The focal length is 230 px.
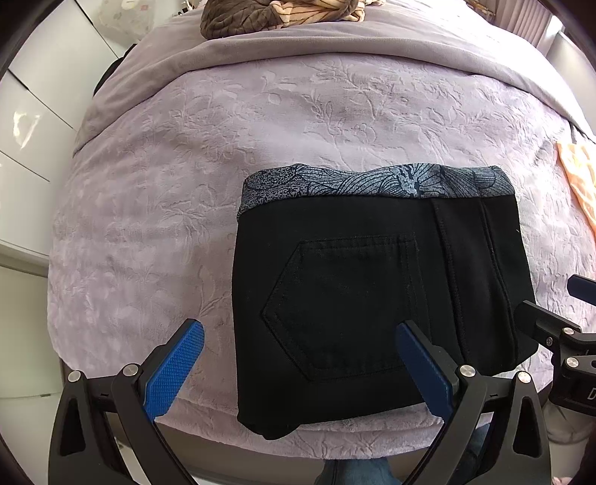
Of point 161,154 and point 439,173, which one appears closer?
point 439,173

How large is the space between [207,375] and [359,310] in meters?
0.169

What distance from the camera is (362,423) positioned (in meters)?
0.154

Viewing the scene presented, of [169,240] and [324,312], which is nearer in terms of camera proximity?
[324,312]

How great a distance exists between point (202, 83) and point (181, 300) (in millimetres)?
353

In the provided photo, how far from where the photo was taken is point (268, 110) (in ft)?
0.890

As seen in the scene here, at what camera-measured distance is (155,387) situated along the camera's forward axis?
57 millimetres

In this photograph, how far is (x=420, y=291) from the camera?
139 millimetres

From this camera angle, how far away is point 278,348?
0.126 metres

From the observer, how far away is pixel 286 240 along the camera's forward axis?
153mm

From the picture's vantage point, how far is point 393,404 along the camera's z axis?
0.364 ft

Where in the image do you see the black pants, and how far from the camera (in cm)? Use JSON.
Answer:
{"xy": [372, 291], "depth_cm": 13.9}

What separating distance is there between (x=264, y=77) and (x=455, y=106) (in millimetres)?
296

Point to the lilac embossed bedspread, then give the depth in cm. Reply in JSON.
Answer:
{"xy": [184, 166], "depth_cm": 26.5}

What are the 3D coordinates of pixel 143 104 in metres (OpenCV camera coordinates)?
(-0.309, -0.285, 0.330)

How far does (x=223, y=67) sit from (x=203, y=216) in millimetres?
300

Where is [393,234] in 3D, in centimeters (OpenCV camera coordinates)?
(6.6, -0.6, 15.2)

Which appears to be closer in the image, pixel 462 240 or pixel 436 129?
pixel 462 240

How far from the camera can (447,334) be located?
0.413 feet
